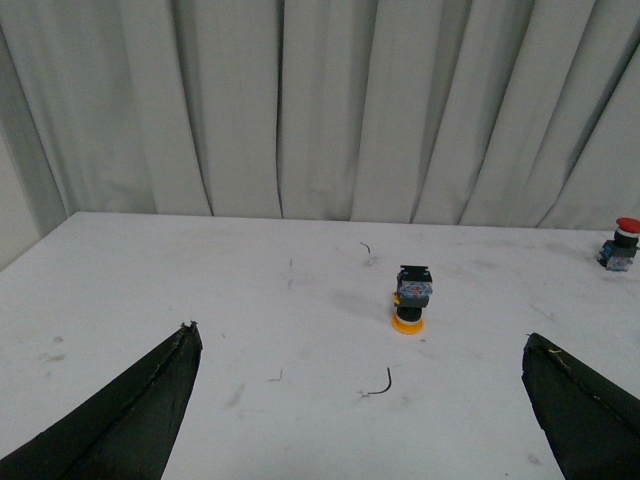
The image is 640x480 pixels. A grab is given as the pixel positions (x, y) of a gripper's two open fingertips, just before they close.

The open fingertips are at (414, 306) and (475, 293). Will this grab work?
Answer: No

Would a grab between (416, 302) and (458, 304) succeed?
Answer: No

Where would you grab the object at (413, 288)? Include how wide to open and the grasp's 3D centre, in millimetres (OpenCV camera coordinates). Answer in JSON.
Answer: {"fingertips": [[387, 292], [437, 298]], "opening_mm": 57, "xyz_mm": [105, 57, 457]}

